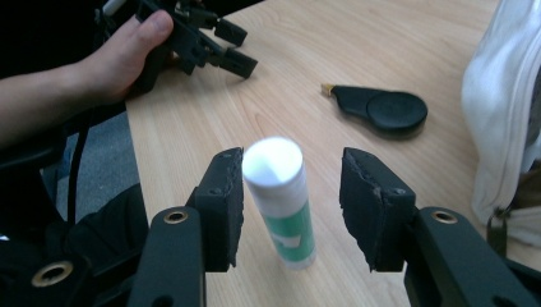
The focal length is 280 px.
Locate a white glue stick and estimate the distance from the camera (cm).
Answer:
(281,197), 11.2 cm

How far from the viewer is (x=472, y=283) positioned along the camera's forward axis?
50 millimetres

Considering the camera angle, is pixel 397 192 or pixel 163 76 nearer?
pixel 397 192

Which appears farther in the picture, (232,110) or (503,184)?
(232,110)

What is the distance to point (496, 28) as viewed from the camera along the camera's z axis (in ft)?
0.486

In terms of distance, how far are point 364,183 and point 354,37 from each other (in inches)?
12.43

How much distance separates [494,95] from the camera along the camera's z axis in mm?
125

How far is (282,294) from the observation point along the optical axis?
0.554ft

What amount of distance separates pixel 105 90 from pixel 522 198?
367 millimetres

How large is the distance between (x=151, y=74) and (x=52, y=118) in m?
0.122

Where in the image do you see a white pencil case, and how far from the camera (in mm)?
(504,115), 121 mm

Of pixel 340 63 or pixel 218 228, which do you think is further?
pixel 340 63

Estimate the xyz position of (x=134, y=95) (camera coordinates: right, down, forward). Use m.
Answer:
(-0.173, -0.074, 0.354)

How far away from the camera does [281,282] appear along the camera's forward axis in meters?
0.174

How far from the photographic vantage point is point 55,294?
0.163ft

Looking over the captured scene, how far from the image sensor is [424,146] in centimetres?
22.0

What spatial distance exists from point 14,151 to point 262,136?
0.995 feet

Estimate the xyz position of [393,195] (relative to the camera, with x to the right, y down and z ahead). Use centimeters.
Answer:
(3.2, 1.1, 7.1)

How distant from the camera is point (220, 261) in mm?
76
